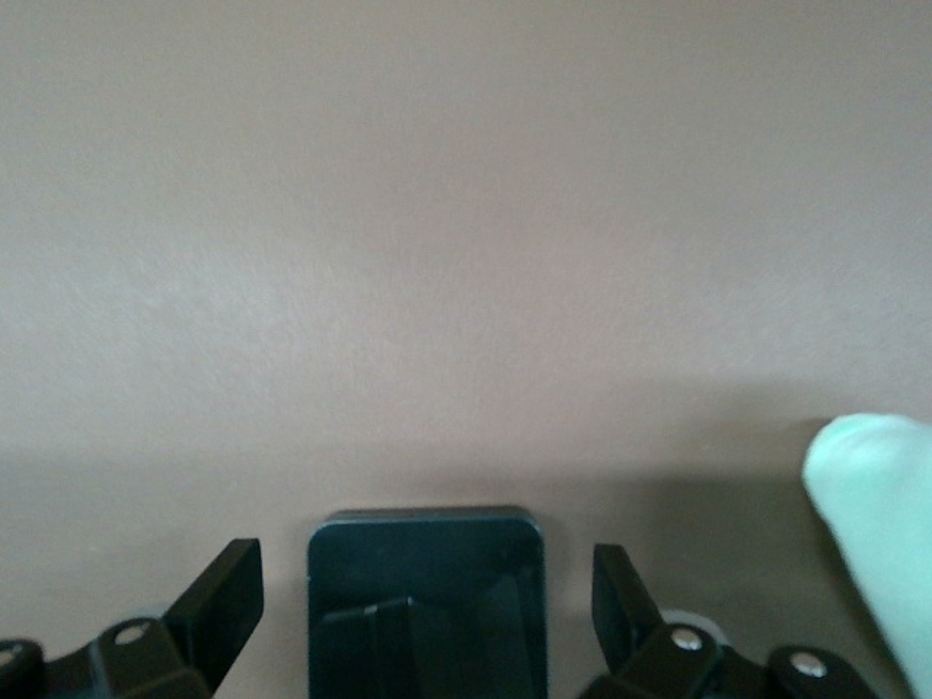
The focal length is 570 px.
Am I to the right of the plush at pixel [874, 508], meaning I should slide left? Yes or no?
No.
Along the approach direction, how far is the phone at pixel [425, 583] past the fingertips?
Around 0.014 m.
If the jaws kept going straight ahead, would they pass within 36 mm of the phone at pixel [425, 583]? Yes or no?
Yes.
